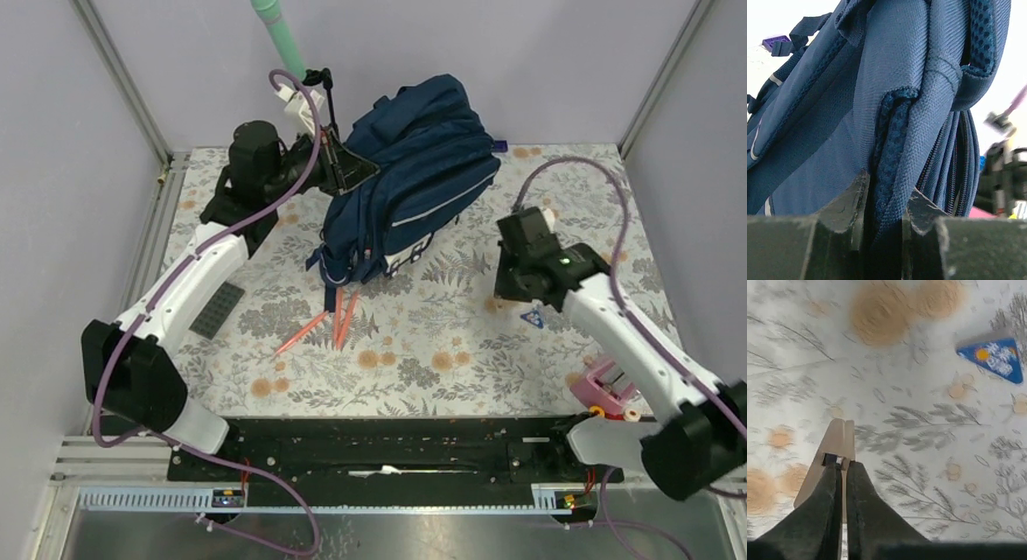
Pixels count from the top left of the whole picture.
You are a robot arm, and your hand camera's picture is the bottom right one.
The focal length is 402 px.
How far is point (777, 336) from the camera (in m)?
0.291
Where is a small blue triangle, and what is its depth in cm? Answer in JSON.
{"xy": [993, 357], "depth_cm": 27.0}
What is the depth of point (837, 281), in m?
0.277
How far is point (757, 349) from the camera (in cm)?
29.5
